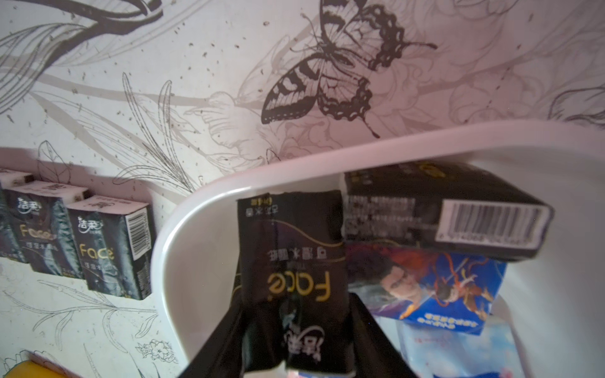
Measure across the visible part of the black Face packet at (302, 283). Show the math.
Actual size: about 4.0 cm
Edges: (241, 286), (346, 282)
Size in the image = sqrt((346 - 241)^2 + (286 - 282)^2) = 105 px
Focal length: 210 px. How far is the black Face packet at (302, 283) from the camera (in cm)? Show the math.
Distance from the camera = focal length * actual size / size in the image = 210 * 4.0 / 105 = 8.0 cm
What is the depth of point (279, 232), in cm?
8.4
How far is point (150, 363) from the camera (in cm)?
20.3
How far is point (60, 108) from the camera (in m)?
0.144
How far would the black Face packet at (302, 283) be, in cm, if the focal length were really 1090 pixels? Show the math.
Distance from the camera = focal length * actual size / size in the image = 1090 * 4.0 / 105 = 41.5 cm
